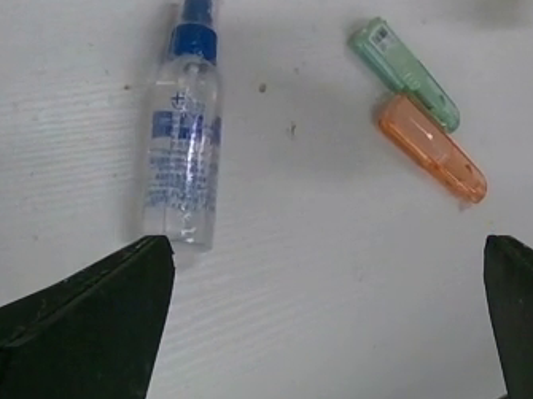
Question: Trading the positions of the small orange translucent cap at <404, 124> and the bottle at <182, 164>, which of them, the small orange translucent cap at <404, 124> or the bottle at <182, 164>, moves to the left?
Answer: the small orange translucent cap

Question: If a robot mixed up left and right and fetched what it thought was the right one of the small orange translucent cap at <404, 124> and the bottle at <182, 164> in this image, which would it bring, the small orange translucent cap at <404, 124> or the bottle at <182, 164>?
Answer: the bottle

